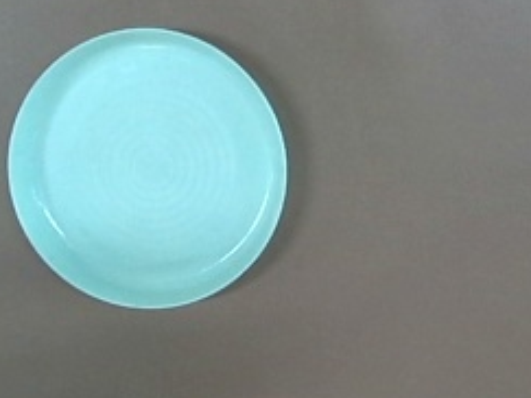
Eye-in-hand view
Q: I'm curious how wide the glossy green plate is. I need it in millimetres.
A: 184 millimeters
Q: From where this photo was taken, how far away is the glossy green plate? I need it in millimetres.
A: 567 millimeters
